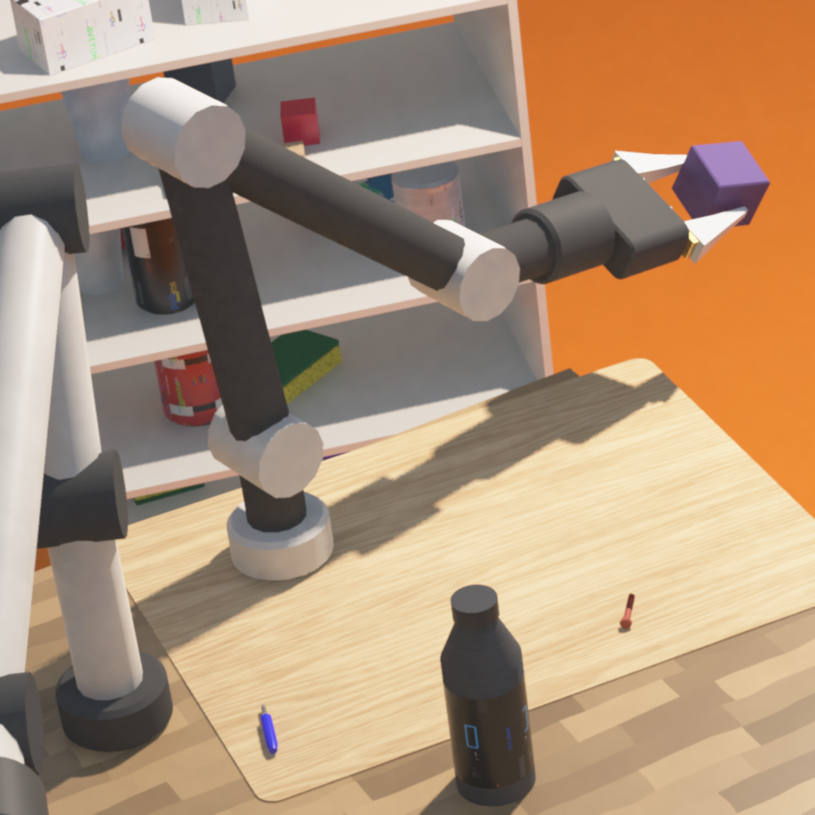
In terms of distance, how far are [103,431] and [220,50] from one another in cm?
55.1

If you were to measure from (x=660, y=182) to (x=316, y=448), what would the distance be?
2379 millimetres

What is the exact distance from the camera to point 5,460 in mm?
1756

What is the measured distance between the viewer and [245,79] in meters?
3.314

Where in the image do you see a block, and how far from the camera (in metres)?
(720, 181), 2.286 metres

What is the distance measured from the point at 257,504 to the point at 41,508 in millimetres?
257

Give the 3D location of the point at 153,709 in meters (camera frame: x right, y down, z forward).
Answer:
(-0.172, 0.204, 1.987)

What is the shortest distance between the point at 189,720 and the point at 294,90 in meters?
1.387

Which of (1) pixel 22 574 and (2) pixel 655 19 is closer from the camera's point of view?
(1) pixel 22 574

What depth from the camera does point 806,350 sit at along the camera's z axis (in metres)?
3.973

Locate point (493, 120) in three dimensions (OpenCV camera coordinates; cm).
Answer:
(9.3, -30.9, 316.4)

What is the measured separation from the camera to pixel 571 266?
7.218 feet

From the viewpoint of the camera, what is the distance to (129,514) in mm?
3501

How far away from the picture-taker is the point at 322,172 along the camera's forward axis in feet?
6.659

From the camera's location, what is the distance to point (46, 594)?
2.156m

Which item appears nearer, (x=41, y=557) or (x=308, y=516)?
(x=308, y=516)

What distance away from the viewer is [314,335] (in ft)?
11.209

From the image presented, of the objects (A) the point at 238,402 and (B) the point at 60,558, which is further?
(A) the point at 238,402

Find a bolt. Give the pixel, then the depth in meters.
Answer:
(627,612), 2.048 meters
